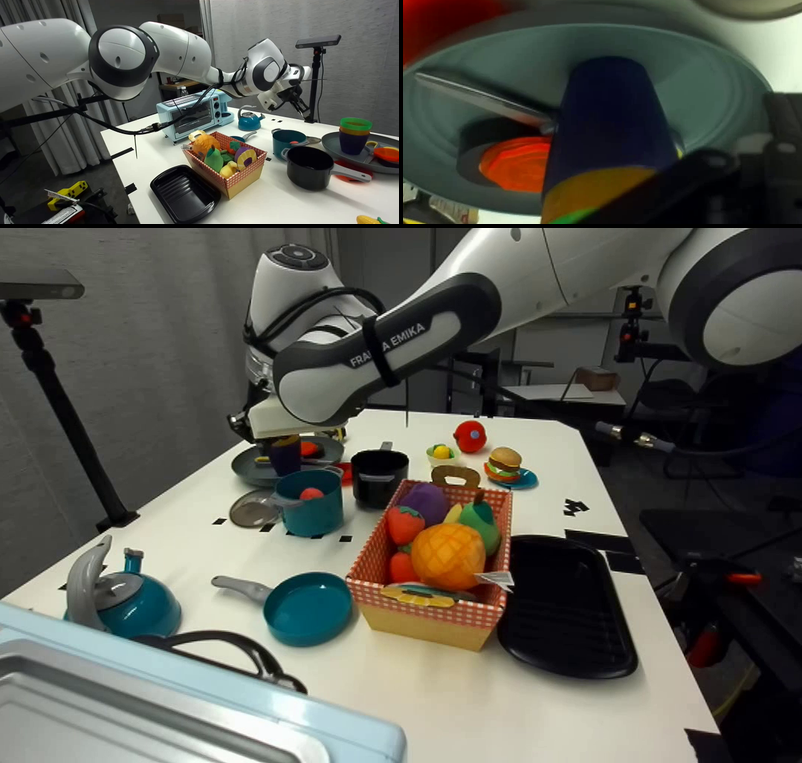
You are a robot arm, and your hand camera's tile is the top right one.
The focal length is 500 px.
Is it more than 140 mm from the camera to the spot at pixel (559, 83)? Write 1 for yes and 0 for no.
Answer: 1
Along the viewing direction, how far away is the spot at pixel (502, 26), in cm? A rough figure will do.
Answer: Around 24 cm.
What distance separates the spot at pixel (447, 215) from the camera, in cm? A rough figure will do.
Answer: Roughly 42 cm from the viewpoint.
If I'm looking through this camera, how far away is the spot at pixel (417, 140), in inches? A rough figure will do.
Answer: The spot at pixel (417, 140) sits about 14 in away.
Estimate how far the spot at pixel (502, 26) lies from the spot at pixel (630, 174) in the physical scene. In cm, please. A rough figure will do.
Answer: Roughly 9 cm.
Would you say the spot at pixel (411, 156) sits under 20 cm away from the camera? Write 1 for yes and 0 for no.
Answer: 0
